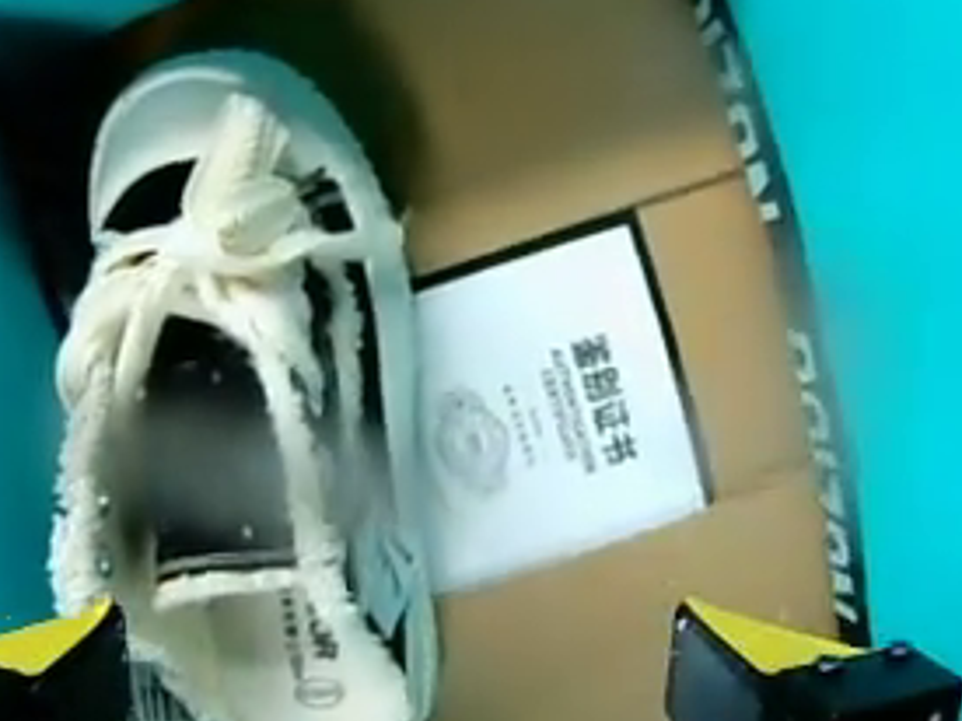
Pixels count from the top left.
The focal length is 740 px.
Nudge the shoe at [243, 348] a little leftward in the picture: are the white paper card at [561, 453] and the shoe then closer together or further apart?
Further apart.
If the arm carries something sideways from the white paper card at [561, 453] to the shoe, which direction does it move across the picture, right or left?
Left.
